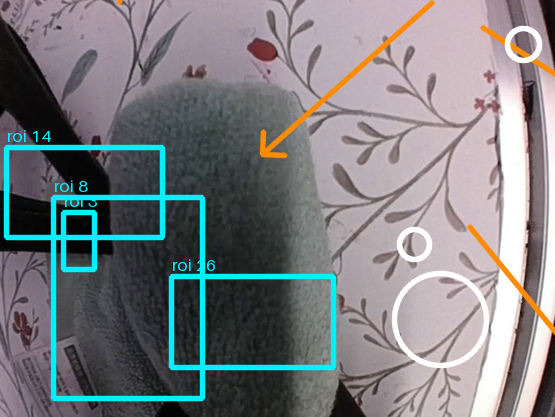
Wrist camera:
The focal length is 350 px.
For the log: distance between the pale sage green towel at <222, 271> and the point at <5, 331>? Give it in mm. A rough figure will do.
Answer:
148
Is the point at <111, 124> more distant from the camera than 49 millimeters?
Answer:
Yes
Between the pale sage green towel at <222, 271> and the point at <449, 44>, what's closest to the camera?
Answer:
pale sage green towel at <222, 271>
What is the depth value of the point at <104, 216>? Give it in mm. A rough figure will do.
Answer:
95
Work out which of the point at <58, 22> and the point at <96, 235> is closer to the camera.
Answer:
point at <96, 235>
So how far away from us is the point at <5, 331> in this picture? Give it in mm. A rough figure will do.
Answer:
128
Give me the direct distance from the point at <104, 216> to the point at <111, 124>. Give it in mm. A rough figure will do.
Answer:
42
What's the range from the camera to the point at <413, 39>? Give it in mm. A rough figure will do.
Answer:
98
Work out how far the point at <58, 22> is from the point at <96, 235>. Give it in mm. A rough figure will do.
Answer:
111
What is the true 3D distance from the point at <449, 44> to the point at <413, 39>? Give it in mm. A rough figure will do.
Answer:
12
